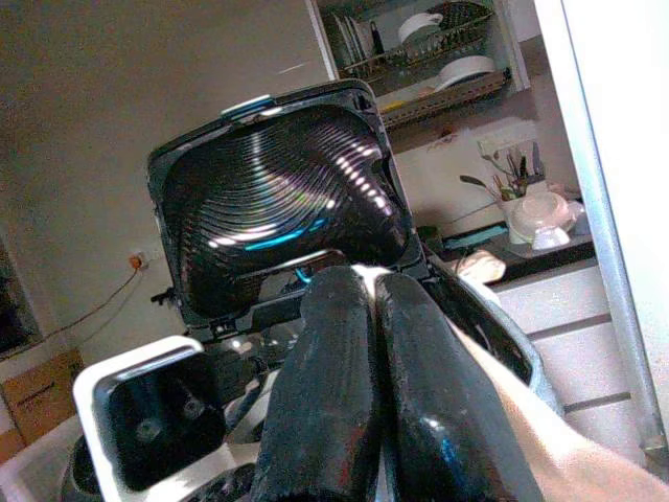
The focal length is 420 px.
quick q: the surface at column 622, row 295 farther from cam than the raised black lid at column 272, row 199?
no
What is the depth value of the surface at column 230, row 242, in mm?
around 812 millimeters
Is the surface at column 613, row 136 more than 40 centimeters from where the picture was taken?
no
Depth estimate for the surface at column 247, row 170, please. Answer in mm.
around 807 millimeters
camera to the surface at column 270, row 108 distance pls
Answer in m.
around 0.806 meters
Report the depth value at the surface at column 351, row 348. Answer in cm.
around 6.5 centimeters
